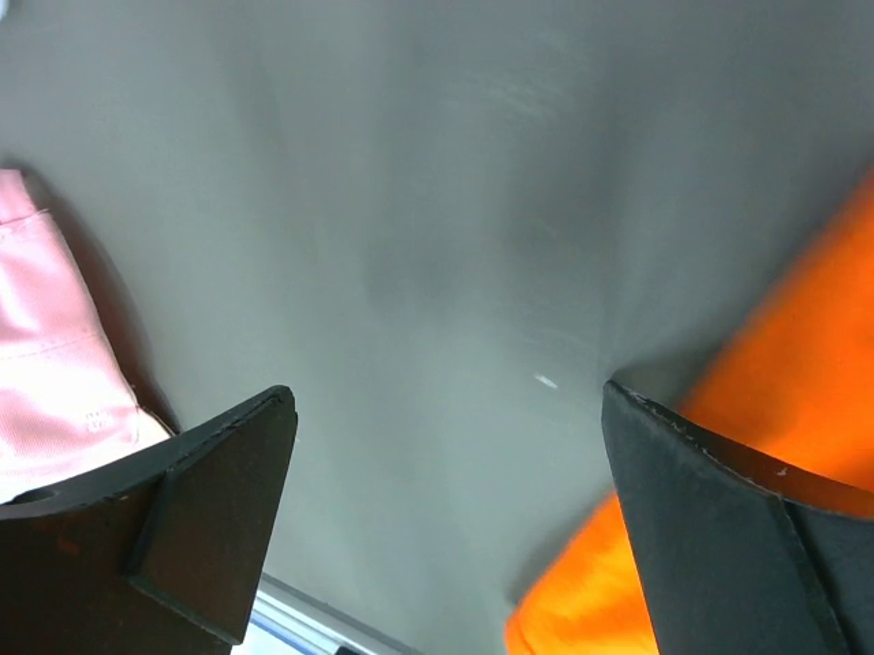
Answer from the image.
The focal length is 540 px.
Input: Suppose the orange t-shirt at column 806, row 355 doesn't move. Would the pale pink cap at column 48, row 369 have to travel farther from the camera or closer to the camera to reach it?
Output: closer
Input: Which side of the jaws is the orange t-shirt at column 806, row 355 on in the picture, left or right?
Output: right
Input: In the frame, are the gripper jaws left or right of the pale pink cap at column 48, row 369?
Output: right
